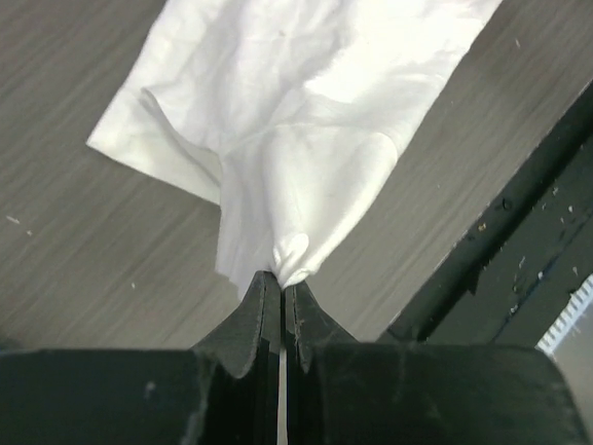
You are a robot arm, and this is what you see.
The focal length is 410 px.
Now determine: the point at (377,14) or the point at (588,257), which is farther from the camera? -> The point at (588,257) is further.
From this vantage point, how far off is the point at (131,80) (centimetres)? -> I'd estimate 37.5 cm.
Looking at this photo, is the point at (116,185) farther from the camera than the point at (329,321)? (Y/N) -> Y
